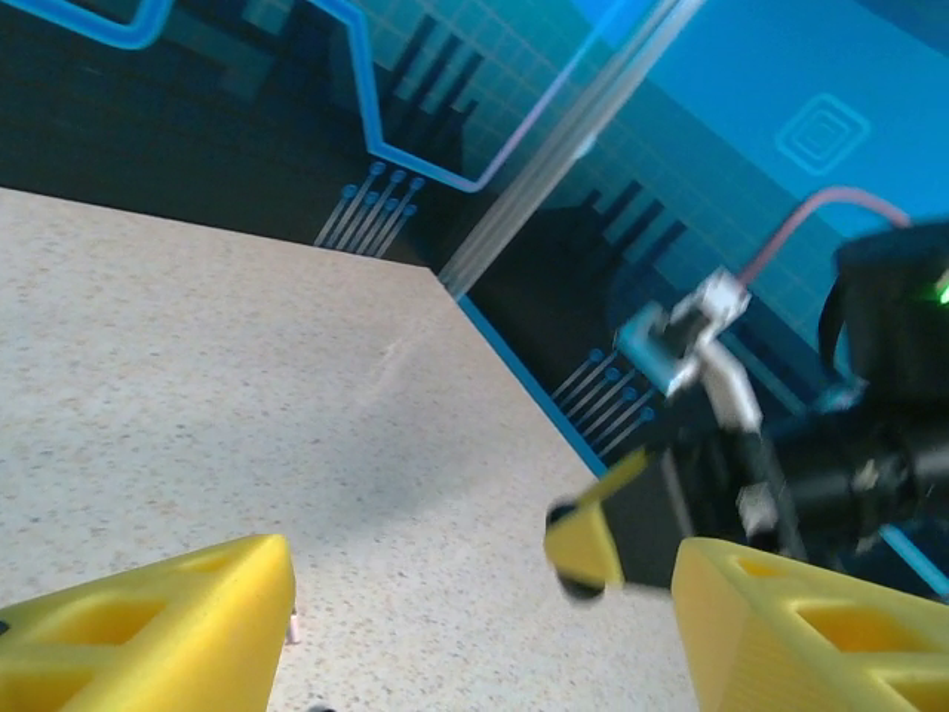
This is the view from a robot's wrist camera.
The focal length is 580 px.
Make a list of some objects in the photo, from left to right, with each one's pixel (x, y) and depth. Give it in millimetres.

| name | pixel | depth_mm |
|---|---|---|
| small pink object | [292, 632] | 342 |
| small black object | [679, 337] | 264 |

